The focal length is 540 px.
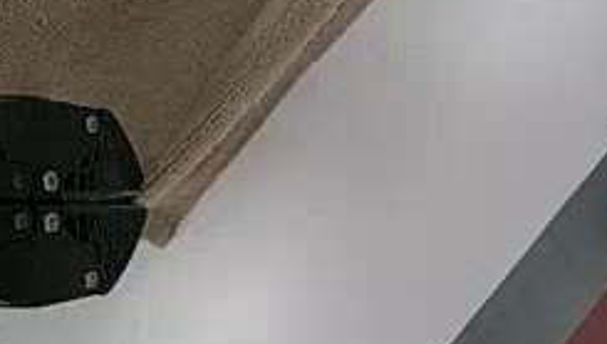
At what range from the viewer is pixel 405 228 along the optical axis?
1.164 ft

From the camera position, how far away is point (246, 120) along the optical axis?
28.6 centimetres

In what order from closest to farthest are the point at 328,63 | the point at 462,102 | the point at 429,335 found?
the point at 328,63 < the point at 462,102 < the point at 429,335

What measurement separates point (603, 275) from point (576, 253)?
220mm

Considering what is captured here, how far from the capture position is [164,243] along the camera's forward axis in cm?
27.6

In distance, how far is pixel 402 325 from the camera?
377mm

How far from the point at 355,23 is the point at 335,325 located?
19.1 centimetres

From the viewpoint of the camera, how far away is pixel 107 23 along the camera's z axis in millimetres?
247

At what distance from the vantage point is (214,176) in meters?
0.285

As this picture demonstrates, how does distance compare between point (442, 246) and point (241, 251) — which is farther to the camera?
point (442, 246)

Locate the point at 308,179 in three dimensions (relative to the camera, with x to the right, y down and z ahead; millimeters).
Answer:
(3, 5, 315)

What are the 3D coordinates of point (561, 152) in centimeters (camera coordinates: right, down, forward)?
(19.3, -1.5, 39.6)

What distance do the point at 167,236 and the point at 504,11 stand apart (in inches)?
9.74

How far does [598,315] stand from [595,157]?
6.027ft

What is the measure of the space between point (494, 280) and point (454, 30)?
0.193 meters

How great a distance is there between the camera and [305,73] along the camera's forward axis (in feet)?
0.971

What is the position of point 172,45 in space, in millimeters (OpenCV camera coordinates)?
(-62, -60, 261)

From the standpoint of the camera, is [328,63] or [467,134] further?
[467,134]

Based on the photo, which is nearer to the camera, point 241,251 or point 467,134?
point 241,251

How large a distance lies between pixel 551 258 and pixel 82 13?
176.9 cm

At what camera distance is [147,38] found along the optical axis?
256 mm

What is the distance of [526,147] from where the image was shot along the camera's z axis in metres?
0.381

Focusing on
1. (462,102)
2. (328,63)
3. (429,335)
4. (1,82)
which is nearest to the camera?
(1,82)
